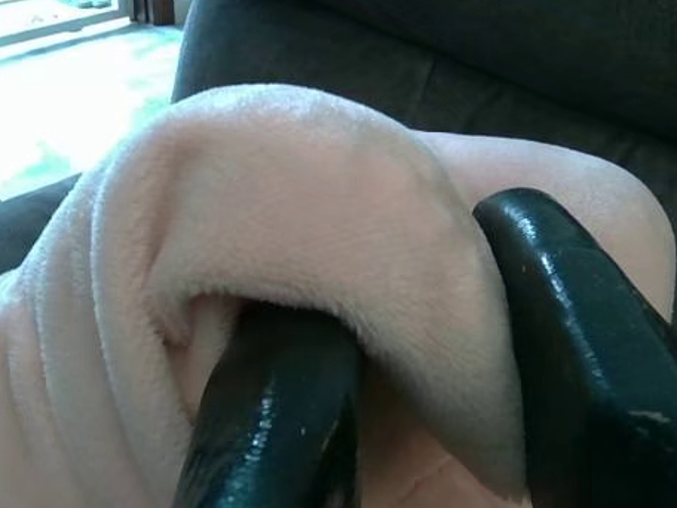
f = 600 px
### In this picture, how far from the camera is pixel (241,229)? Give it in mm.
65 millimeters.

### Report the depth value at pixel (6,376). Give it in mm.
96 millimeters.

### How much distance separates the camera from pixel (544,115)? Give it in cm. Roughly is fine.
41 centimeters.

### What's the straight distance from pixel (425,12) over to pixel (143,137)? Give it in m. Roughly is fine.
0.39 meters.

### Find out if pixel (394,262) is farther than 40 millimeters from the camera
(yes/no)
Yes.

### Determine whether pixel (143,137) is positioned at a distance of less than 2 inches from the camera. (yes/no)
No.

